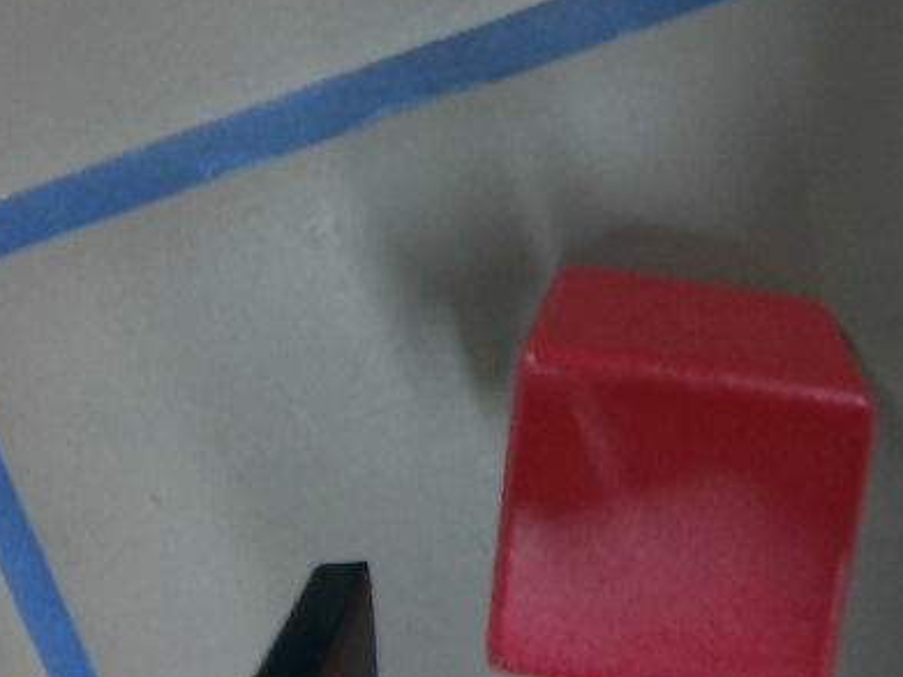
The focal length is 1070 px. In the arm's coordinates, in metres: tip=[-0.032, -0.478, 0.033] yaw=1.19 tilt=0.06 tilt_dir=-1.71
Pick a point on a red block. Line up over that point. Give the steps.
Red block: pixel (691, 423)
Going straight down, the gripper lands at: (692, 580)
Gap right in the image ≈ -0.001 m
Gap up in the image ≈ 0.029 m
Image right, in the arm's axes = (cos(yaw), sin(yaw)) = (cos(1.19), sin(1.19)) = (0.372, 0.928)
Image up, in the arm's axes = (-sin(yaw), cos(yaw)) = (-0.928, 0.372)
Move = gap right × image right + gap up × image up = -0.001 × (0.372, 0.928) + 0.029 × (-0.928, 0.372) = (-0.027, 0.010) m
New position = tip + move = (-0.032, -0.478) + (-0.027, 0.010) = (-0.059, -0.468) m
Distance to move = √((-0.027)² + 0.010²) = 0.029 m
Lined up to begin with (within 0.02 m)? 0.029 ≥ 0.02, so no
